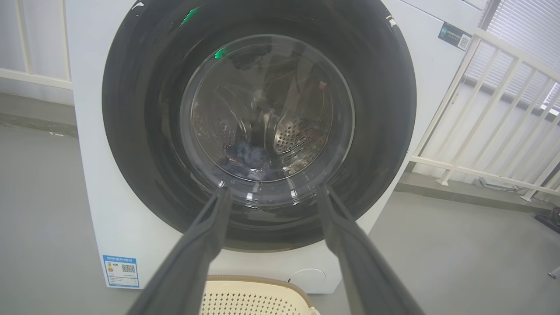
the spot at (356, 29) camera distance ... 282 mm.
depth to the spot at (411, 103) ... 333 mm.
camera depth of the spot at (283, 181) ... 445 mm.
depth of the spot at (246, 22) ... 278 mm.
